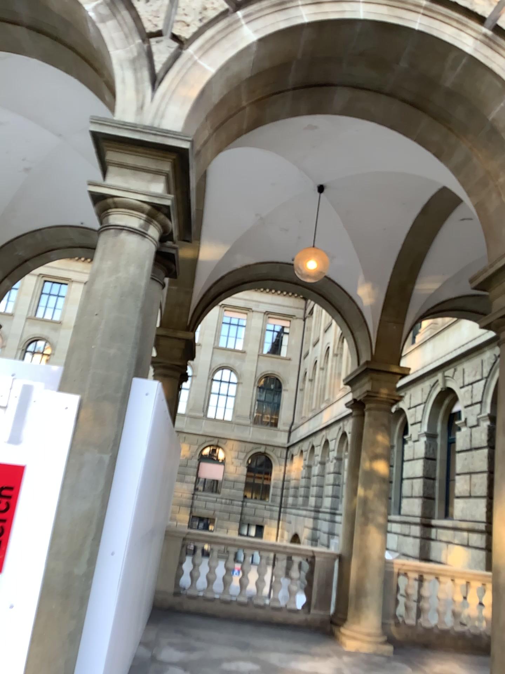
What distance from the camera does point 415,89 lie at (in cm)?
441

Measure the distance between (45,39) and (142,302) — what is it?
262 centimetres

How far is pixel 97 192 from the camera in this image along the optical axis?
3377 mm

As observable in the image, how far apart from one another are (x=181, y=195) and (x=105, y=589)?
7.84 ft

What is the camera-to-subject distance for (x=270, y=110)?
467cm

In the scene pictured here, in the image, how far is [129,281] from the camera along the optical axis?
10.8 feet

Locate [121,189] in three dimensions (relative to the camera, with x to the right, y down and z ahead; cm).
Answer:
(-79, -85, 336)

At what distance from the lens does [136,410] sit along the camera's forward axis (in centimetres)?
342

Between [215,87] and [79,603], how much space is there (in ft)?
10.8

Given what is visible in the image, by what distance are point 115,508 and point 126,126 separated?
2.27 meters

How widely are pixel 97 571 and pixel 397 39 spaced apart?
4.01 metres

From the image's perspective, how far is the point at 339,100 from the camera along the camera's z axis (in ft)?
15.5

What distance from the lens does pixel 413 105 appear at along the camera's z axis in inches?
179

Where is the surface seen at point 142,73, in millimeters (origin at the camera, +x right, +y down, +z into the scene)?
(-708, -1655, 3596)

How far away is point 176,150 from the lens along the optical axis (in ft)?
11.4

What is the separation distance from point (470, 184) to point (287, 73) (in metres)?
1.80

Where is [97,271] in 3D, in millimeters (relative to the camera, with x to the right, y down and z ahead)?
(-896, -341, 3232)

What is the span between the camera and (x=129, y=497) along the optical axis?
3250 millimetres
